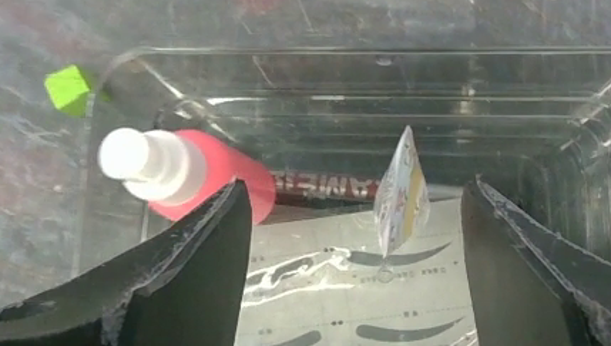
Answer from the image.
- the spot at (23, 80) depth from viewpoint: 17.9 inches.
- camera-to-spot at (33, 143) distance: 17.5 inches.
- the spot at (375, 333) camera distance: 12.1 inches.
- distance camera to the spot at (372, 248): 12.4 inches.
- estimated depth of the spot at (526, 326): 3.7 inches.
